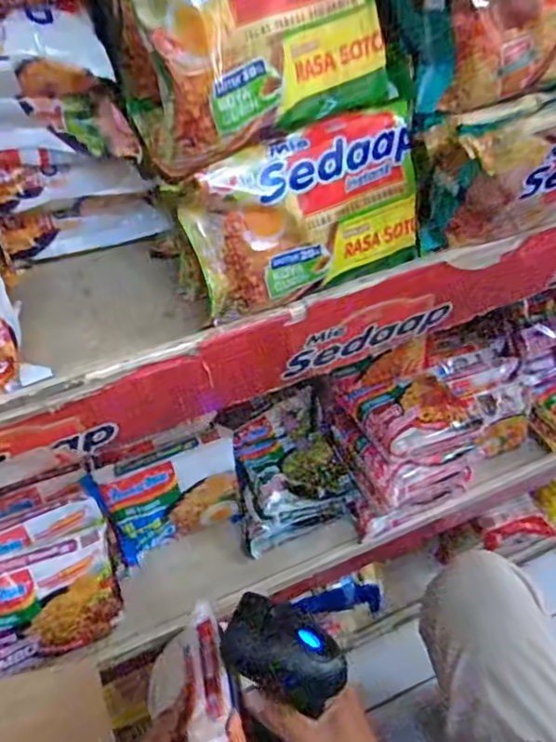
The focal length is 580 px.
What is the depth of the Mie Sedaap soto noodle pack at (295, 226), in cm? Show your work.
Opposite edges: (192, 251), (414, 174)
Physical size ~ 13.4 cm
Apparent size = sqrt((414 - 192)**2 + (251 - 174)**2) = 235 px
Depth = focal length * physical size / apparent size = 580 * 13.4 / 235 = 33.1 cm
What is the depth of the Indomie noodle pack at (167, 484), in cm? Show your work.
Opposite edges: (104, 508), (234, 462)
Physical size ~ 15.3 cm
Apparent size = sqrt((234 - 104)**2 + (508 - 462)**2) = 138 px
Depth = focal length * physical size / apparent size = 580 * 15.3 / 138 = 64.3 cm
